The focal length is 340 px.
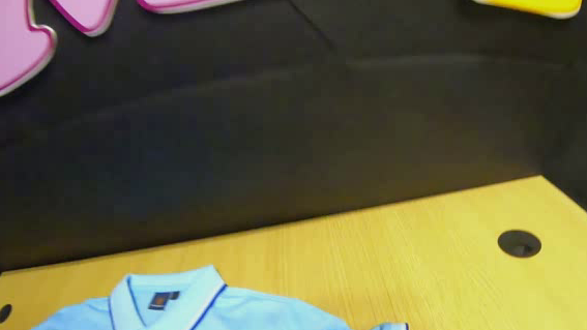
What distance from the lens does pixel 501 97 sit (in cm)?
34.4

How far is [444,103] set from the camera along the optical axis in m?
0.351

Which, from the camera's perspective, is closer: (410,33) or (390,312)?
(390,312)

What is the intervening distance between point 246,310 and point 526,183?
0.431m

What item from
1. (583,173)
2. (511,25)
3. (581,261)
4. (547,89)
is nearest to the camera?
(581,261)

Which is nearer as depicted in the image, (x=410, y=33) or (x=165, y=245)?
(x=410, y=33)

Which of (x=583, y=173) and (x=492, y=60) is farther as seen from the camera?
(x=583, y=173)

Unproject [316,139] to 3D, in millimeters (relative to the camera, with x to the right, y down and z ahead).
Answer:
(25, -33, 375)

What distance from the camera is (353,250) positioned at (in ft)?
1.190

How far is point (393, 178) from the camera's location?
16.28 inches

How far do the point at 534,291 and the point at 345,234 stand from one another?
235mm

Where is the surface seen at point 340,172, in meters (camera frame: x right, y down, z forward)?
(0.057, 0.010, 0.405)

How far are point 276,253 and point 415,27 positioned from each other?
33.2 cm

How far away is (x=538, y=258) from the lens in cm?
26.7

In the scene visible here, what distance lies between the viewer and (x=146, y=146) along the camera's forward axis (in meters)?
0.363

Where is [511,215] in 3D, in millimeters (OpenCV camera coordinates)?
(272, 66, 346)

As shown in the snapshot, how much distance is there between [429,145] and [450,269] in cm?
17.6

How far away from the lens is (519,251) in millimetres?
286

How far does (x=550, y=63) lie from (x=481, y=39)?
0.114 metres

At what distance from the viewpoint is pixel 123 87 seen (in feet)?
1.042

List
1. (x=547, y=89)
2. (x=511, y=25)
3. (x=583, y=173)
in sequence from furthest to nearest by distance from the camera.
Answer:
(x=583, y=173), (x=547, y=89), (x=511, y=25)

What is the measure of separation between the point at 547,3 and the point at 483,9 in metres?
0.094

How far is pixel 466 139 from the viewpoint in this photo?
380 mm
